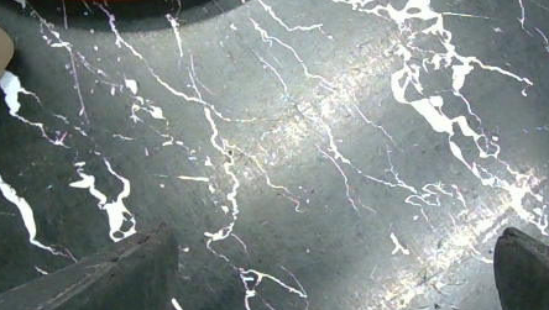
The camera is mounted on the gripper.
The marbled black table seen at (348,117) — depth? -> 325 mm
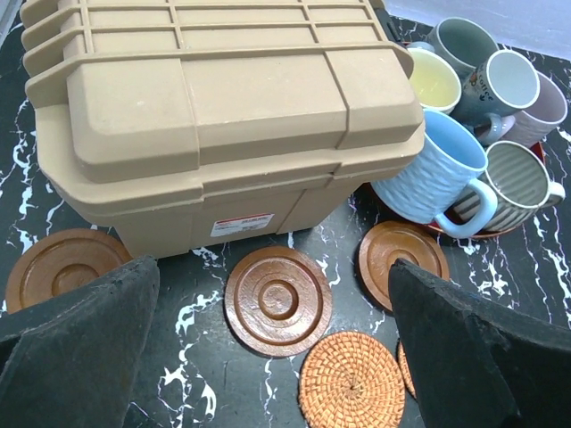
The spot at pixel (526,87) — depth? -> 421 mm
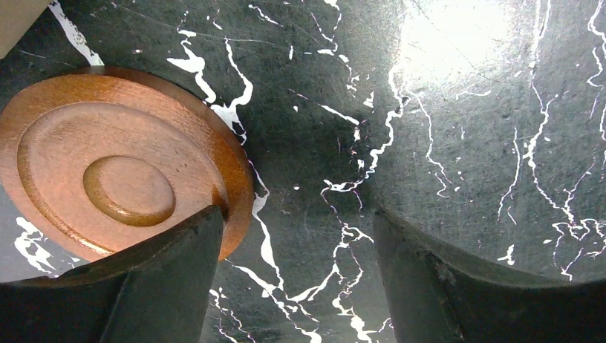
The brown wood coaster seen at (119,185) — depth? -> 147 mm
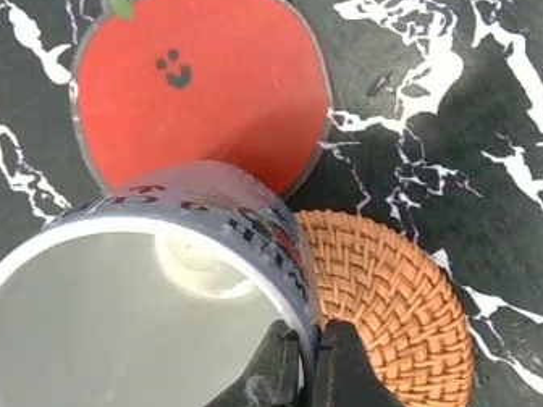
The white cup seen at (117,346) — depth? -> 175 mm
